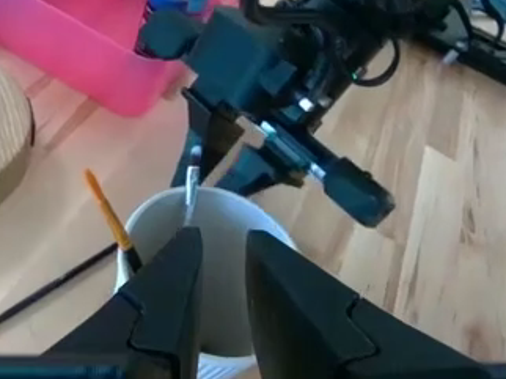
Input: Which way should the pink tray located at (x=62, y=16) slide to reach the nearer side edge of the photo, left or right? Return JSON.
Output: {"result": "left"}
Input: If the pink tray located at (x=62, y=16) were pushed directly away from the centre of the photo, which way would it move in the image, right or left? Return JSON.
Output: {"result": "left"}
